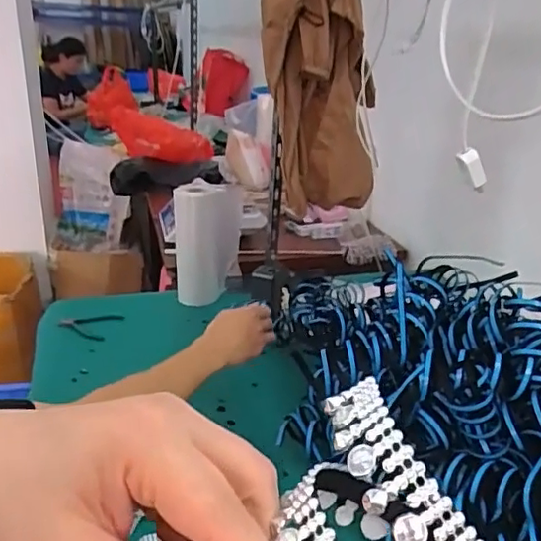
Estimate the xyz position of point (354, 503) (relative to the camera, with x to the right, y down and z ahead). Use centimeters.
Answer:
(3.3, 9.1, 23.0)

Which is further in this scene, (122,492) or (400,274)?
(400,274)

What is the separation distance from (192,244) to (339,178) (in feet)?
1.228

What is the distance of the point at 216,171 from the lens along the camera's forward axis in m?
2.438

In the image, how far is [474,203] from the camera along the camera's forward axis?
156.8cm

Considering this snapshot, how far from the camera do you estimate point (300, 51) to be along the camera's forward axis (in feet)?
3.536

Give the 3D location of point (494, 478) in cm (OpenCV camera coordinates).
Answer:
(26.5, 24.6, 68.7)

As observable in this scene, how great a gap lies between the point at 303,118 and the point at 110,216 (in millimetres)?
1900

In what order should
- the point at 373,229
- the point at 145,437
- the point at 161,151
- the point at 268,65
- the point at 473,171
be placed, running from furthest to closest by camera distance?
1. the point at 161,151
2. the point at 373,229
3. the point at 268,65
4. the point at 473,171
5. the point at 145,437

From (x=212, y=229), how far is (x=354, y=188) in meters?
0.337

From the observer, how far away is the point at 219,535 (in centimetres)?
18.3

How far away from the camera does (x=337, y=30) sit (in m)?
1.039

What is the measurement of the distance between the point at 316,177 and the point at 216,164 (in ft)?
3.957

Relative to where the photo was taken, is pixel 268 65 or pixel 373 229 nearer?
pixel 268 65

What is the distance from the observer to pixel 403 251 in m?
1.781

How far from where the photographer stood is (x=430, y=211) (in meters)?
1.646

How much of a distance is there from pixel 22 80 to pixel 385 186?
63.01 inches

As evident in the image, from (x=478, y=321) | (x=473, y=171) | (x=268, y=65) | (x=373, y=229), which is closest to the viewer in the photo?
(x=473, y=171)

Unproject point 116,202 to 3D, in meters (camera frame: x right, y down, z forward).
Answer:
(-0.706, -0.312, 2.806)

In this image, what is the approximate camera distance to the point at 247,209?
70.01 inches

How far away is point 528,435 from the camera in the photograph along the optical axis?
27.89 inches

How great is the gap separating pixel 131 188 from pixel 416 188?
1211mm

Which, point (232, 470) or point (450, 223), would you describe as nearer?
point (232, 470)
